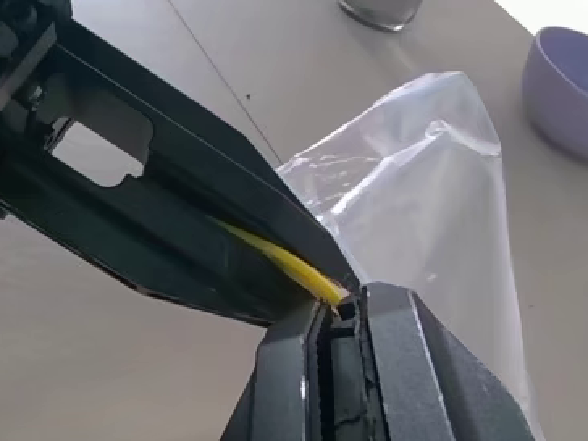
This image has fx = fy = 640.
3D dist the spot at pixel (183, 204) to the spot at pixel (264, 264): 0.02 m
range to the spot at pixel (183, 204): 0.12 m
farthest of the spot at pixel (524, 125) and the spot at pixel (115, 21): The spot at pixel (524, 125)
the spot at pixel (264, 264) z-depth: 0.12 m
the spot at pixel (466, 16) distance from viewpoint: 0.63 m
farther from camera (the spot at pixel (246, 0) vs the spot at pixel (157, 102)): The spot at pixel (246, 0)
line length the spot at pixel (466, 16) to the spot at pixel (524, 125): 0.18 m
